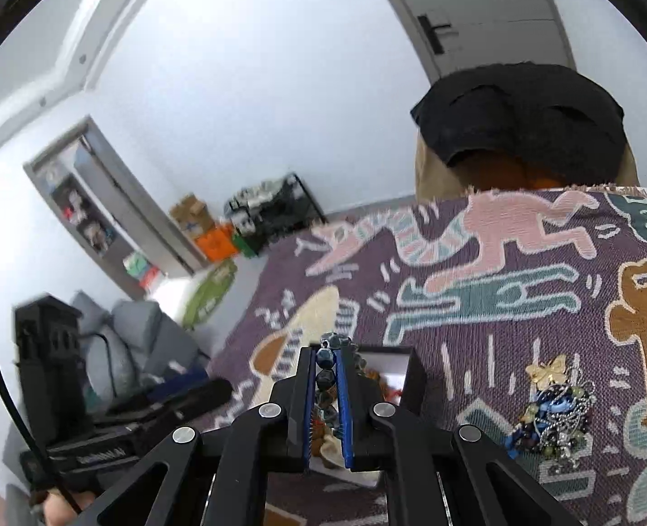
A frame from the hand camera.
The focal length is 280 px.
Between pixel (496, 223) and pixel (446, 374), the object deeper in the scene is pixel (496, 223).
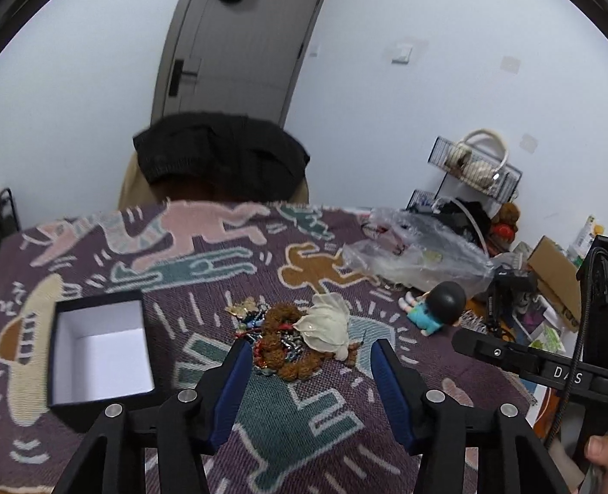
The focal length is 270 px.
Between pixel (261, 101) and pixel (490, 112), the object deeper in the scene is pixel (261, 101).
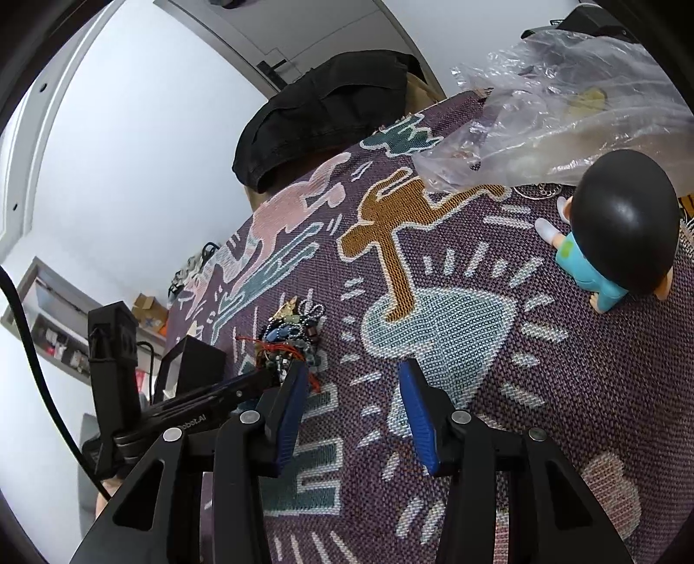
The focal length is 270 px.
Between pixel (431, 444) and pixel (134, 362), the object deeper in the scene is pixel (134, 362).
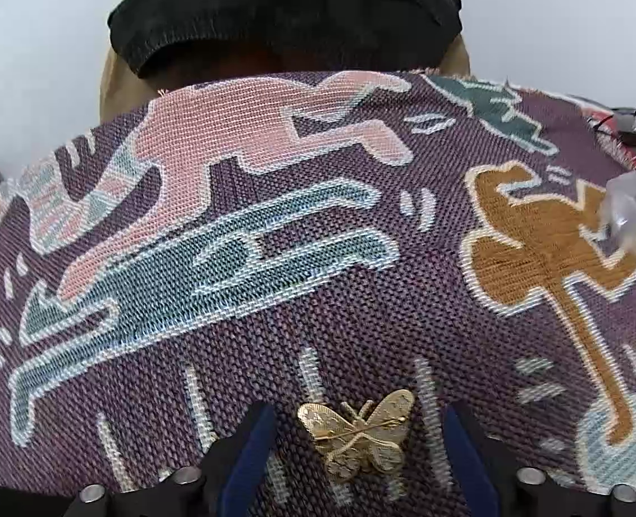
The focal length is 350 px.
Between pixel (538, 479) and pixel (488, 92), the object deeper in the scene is pixel (488, 92).
